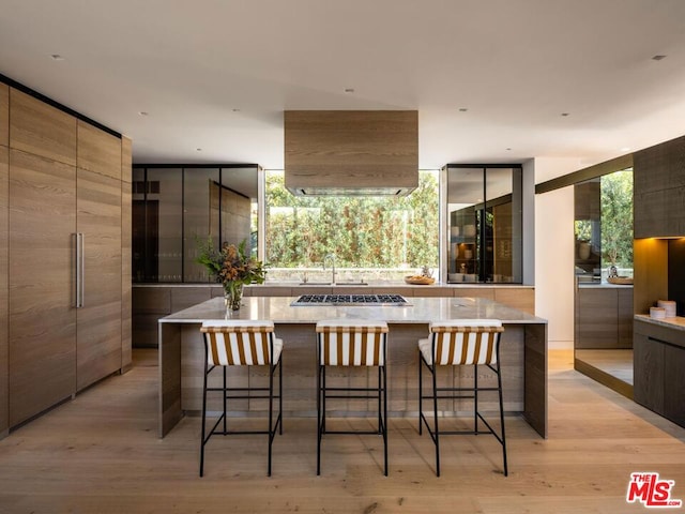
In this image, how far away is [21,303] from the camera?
3.30 meters

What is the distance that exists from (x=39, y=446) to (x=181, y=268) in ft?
11.8

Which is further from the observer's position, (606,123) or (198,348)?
(606,123)

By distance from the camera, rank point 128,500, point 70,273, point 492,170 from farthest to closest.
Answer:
point 492,170 → point 70,273 → point 128,500

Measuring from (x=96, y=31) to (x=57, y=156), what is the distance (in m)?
1.66

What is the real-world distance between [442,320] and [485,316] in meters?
0.56

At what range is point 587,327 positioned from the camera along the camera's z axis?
460 centimetres

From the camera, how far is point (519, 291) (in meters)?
5.89

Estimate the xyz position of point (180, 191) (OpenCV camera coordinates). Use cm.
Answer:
(-249, -101, 646)

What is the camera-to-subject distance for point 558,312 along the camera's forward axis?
6.04 m

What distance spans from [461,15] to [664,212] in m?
2.68

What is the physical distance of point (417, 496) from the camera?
2.46 m

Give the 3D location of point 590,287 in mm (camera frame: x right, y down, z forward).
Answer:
(2649, 326, 4504)

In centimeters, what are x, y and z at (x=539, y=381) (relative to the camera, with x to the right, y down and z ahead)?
(152, 96, 324)

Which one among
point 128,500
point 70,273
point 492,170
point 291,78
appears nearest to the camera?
point 128,500

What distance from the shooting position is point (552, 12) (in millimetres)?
2303

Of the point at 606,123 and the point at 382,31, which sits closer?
the point at 382,31

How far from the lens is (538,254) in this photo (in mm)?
6031

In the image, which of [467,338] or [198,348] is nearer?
[467,338]

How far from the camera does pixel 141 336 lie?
6016mm

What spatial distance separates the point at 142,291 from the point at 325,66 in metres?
4.44

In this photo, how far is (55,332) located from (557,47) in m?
4.48

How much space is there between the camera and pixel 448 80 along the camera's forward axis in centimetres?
326
